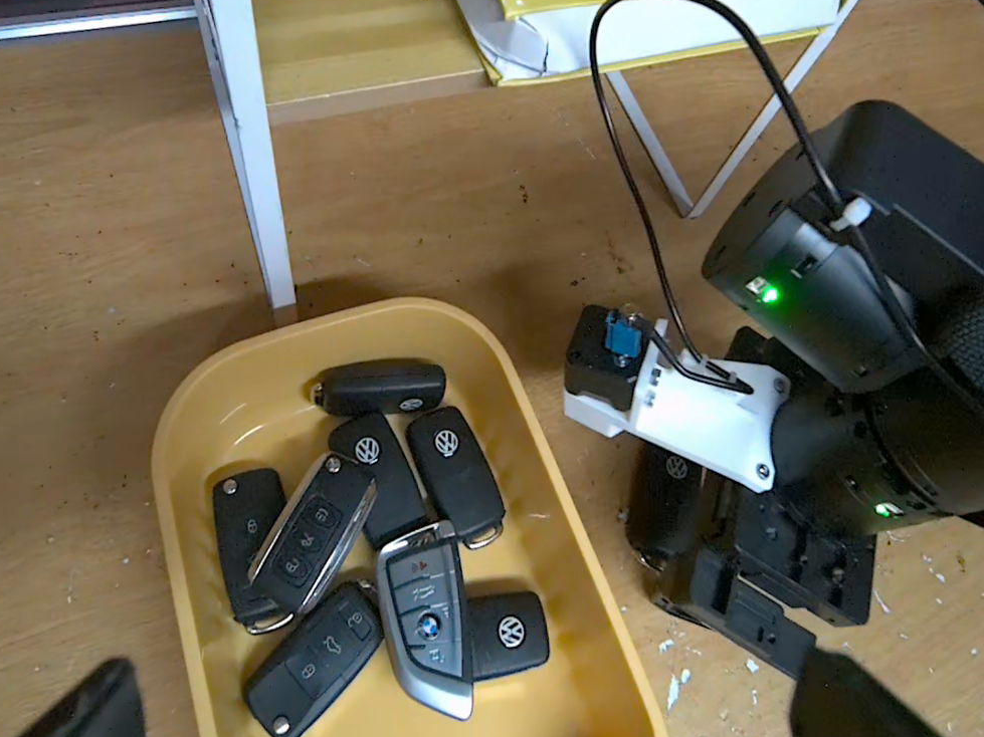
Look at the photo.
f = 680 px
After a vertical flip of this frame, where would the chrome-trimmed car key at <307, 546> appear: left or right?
left
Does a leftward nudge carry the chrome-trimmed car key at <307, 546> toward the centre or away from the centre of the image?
away from the centre
